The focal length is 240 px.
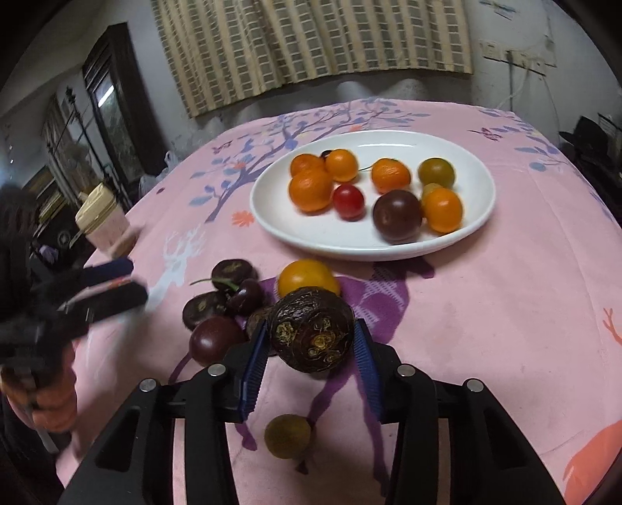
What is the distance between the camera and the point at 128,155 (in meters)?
1.177

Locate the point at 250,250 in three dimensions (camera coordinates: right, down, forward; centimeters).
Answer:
(-6.0, -1.4, 22.4)

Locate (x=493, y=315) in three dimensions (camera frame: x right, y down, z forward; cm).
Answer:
(11.9, 3.3, 12.2)

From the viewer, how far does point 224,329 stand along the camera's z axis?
5.35 inches

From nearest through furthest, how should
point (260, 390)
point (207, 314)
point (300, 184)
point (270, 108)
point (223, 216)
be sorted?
point (260, 390), point (207, 314), point (300, 184), point (223, 216), point (270, 108)

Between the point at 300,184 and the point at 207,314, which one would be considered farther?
the point at 300,184

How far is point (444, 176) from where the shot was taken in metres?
0.191

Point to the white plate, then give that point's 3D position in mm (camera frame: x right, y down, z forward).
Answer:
(468, 204), at (146, -57, 185)

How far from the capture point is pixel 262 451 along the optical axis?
105mm

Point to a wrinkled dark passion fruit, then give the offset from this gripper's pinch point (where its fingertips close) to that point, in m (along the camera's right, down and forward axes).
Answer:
(312, 335), offset (-0.001, -0.004, -0.022)

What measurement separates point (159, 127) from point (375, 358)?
1.843 m

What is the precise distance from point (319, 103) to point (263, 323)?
1113 mm

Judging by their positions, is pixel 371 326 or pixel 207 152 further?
pixel 207 152

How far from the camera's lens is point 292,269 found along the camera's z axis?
15.3cm

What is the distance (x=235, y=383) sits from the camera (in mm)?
72

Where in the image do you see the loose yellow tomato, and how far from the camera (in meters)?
(308, 278), 0.146 meters

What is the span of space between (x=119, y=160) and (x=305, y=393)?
6.634ft

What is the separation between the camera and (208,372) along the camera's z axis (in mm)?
74

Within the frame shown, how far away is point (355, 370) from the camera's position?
130 mm

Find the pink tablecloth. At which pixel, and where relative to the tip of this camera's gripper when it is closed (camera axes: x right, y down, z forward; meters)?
(486, 311), offset (0.114, -0.006, -0.003)

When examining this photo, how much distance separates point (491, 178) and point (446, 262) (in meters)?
0.106
